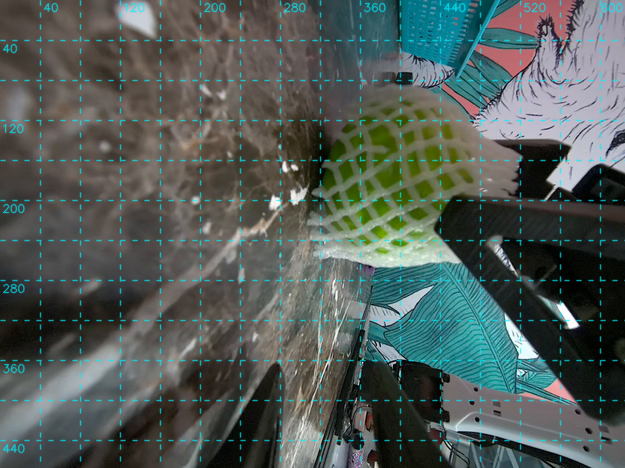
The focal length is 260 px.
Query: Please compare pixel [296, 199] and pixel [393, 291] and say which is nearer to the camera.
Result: pixel [296, 199]
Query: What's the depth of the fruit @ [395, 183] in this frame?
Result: approx. 10.2 cm
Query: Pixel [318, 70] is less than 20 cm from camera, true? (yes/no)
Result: yes
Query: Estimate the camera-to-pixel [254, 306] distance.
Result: approx. 9.3 cm
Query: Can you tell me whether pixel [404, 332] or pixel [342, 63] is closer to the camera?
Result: pixel [342, 63]
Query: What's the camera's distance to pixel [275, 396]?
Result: approx. 8.2 cm
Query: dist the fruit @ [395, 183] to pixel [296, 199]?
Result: approx. 4.2 cm
